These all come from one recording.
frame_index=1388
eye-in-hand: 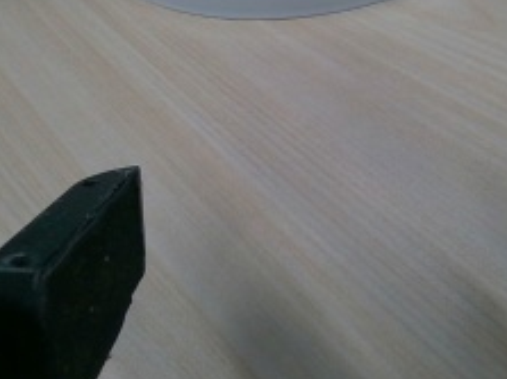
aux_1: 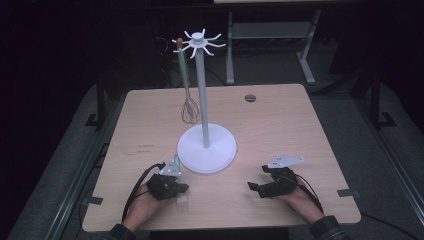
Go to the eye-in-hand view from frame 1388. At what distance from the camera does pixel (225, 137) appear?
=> 152 mm
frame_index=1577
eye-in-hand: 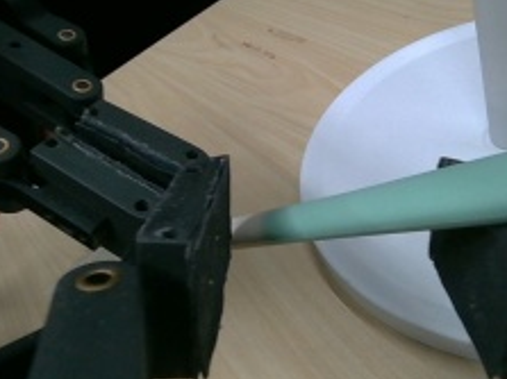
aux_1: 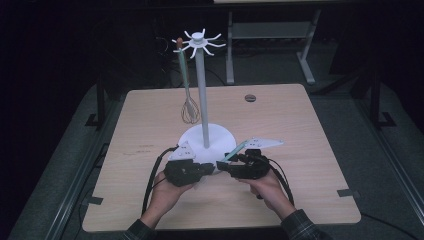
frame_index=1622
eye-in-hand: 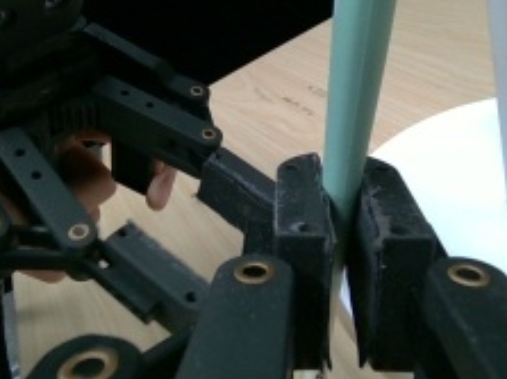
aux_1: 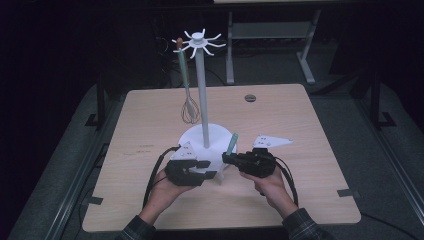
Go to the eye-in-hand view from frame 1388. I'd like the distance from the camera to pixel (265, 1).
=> 169 mm
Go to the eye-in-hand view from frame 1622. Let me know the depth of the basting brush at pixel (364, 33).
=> 66 mm
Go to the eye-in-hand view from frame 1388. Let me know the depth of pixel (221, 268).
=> 130 mm
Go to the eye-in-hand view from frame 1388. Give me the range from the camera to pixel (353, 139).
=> 143 mm
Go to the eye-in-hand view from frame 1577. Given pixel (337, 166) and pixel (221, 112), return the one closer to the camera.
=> pixel (337, 166)
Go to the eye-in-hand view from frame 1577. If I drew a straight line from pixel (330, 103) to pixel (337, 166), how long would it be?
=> 69 mm
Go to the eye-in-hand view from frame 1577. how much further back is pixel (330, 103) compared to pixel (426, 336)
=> 124 mm
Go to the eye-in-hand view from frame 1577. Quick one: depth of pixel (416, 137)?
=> 246 mm
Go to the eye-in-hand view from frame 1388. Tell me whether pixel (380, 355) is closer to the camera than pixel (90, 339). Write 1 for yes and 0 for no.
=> 0
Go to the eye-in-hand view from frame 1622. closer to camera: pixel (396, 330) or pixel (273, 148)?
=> pixel (396, 330)
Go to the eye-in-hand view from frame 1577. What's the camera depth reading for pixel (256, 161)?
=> 297 mm
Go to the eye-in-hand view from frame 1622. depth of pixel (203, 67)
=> 1105 mm
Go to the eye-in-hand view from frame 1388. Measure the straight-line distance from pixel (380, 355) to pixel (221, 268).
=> 44 mm
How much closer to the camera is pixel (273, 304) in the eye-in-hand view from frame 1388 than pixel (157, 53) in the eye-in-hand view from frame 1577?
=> 339 mm
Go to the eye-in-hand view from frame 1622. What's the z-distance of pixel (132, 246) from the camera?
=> 143 mm
